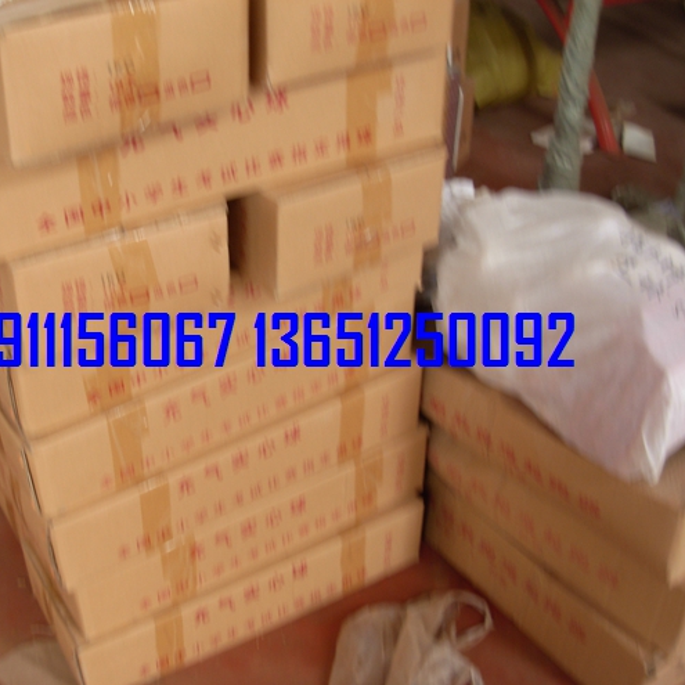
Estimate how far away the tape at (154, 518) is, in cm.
155.7
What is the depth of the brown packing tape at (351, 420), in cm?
170.3
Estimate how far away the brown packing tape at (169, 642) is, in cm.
172.5
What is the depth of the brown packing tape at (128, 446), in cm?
146.8
